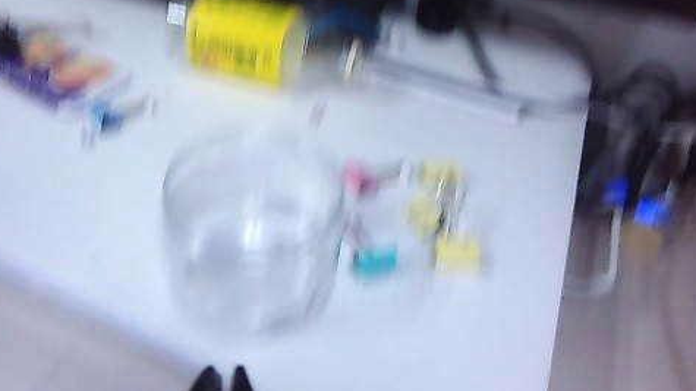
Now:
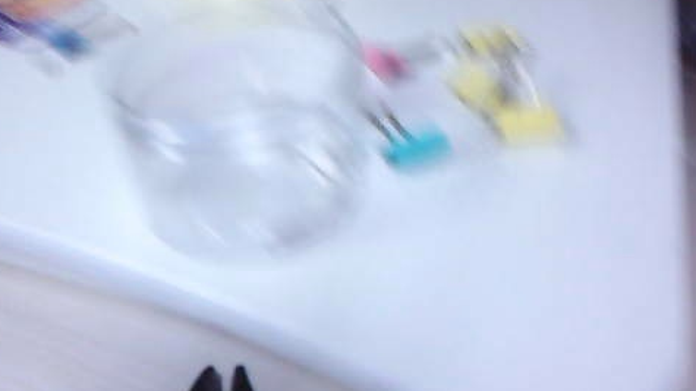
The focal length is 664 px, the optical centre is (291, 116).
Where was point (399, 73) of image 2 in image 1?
[365, 192]
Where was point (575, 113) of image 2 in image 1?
[491, 248]
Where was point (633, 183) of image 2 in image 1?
[523, 313]
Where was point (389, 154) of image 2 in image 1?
[351, 264]
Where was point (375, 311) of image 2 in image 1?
[332, 390]
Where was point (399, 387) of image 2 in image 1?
out of view
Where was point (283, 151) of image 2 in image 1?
[273, 248]
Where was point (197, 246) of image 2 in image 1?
[206, 322]
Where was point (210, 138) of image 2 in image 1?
[217, 228]
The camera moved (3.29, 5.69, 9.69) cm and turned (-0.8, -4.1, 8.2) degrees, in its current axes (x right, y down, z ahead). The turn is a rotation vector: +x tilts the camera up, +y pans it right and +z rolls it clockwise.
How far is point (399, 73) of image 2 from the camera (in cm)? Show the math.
In image 1: (365, 192)
Lens distortion: small
Without the rotation = (365, 192) rotated by (0.8, 4.1, -8.2) degrees = (423, 169)
Disparity in y = 169 − 73 = 96 px
Pixels from centre = 169 − 116 = 53 px
Depth = (focal length × move down − pixels from centre × move ahead) ÷ disparity = (664 × 5.69 − 53 × 9.69) ÷ 96 = (3778.16 − 513.57) ÷ 96 = 3264.59 ÷ 96 = 34.0 cm
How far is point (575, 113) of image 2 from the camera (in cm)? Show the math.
In image 1: (491, 248)
Lens distortion: small
Without the rotation = (491, 248) rotated by (0.8, 4.1, -8.2) degrees = (560, 208)
Disparity in y = 208 − 113 = 95 px
Pixels from centre = 208 − 116 = 92 px
Depth = (focal length × move down − pixels from centre × move ahead) ÷ disparity = (664 × 5.69 − 92 × 9.69) ÷ 95 = (3778.16 − 891.48) ÷ 95 = 2886.68 ÷ 95 = 30.4 cm
